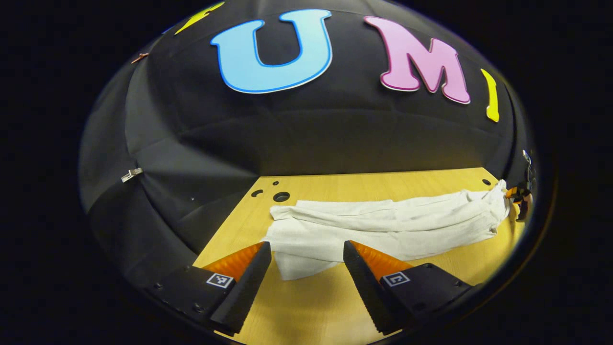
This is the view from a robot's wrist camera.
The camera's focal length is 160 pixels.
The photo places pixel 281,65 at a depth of 0.272 m.
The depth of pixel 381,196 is 0.405 m.
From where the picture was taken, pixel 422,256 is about 0.193 m away.
